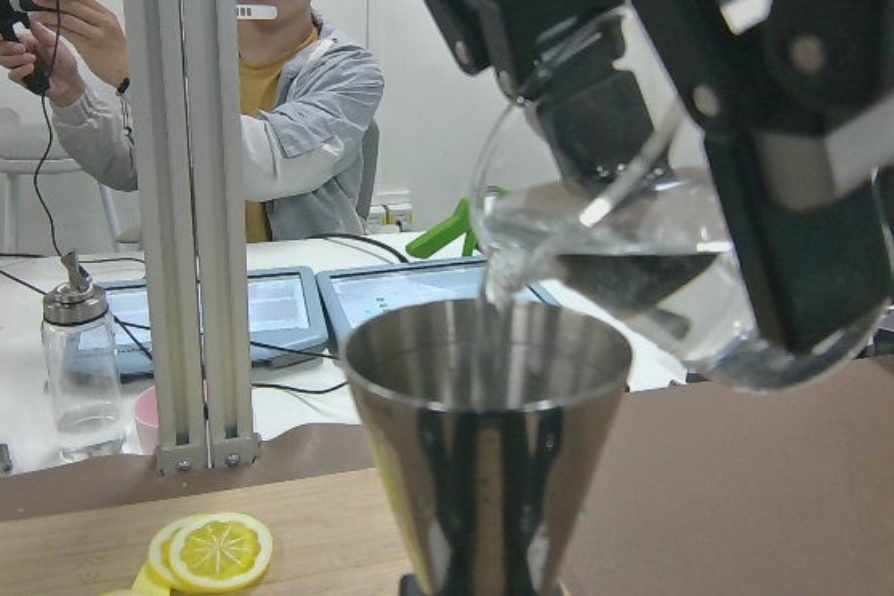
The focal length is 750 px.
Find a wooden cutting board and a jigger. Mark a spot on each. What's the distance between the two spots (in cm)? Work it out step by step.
Wooden cutting board: pixel (330, 523), depth ≈ 46.0 cm
Jigger: pixel (505, 442), depth ≈ 10.5 cm
Offset across the image ≈ 17.2 cm
Depth offset = 46.0 − 10.5 = 35.5 cm
Total distance = √(offset across the image² + depth offset²) = √(17.2² + 35.5²) = 39.4 cm
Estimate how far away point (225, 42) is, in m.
0.440
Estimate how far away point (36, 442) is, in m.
0.717
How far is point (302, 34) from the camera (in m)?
1.279
